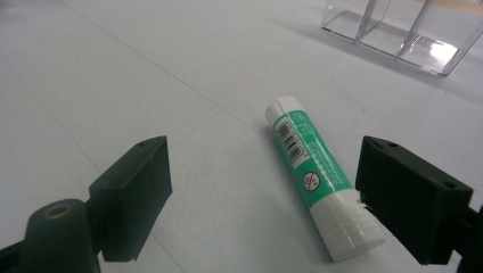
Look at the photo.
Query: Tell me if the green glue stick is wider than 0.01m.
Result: Yes.
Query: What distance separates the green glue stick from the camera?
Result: Around 0.112m.
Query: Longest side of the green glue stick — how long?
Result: Around 0.097m.
